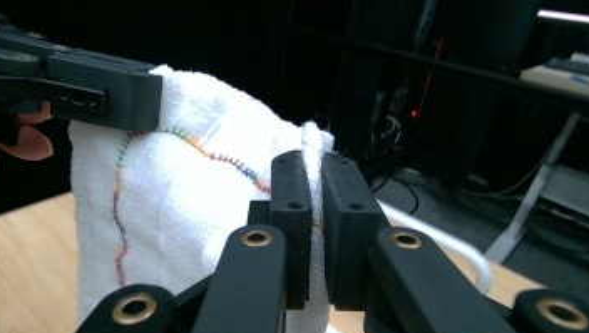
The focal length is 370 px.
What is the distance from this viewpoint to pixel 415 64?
1.125 meters

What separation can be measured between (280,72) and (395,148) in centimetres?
83.7

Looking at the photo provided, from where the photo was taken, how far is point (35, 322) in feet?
1.102

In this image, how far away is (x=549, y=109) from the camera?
171.9 centimetres

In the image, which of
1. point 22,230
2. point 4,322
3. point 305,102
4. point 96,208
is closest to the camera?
point 96,208

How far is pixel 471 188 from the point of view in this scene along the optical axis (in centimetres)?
200.7

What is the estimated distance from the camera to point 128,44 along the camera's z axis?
1.086m

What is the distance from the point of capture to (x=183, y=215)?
0.123 m

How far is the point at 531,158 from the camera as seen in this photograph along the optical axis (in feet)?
5.900

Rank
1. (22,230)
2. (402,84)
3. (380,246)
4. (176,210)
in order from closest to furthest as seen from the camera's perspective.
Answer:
(380,246)
(176,210)
(22,230)
(402,84)

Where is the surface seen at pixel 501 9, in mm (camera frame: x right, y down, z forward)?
(810, -617, 1455)

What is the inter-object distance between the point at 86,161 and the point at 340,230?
126 mm

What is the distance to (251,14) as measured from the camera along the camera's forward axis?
1.389m

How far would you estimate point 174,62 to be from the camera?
1228mm

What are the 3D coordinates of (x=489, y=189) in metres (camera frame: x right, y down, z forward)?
(1.046, 0.127, 1.986)

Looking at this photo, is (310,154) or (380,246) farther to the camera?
(310,154)

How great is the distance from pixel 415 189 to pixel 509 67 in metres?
0.764

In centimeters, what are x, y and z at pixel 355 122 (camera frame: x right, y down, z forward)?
(27.3, -19.5, 164.9)

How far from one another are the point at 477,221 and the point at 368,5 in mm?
1095

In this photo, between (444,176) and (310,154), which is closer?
(310,154)

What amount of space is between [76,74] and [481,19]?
1.811 meters

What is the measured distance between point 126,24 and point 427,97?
1557 mm

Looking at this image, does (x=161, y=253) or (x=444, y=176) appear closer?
(x=161, y=253)
